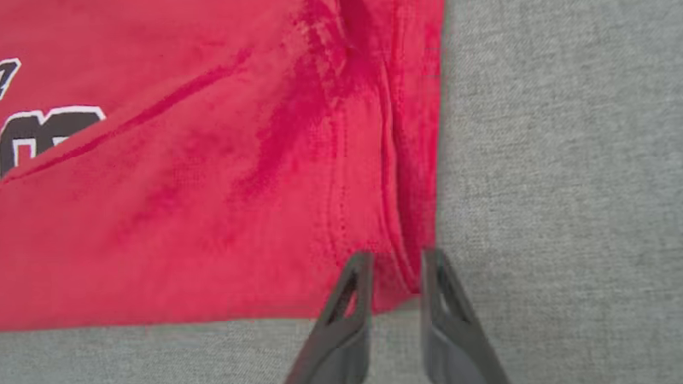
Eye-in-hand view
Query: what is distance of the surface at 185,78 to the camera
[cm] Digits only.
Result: 15.2
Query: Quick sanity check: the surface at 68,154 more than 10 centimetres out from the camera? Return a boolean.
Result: true
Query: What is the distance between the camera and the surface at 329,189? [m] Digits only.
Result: 0.123
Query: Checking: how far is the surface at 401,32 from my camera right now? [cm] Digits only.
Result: 12.5
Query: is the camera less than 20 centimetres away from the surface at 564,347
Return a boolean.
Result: true
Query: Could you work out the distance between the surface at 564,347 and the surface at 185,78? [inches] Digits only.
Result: 5.7
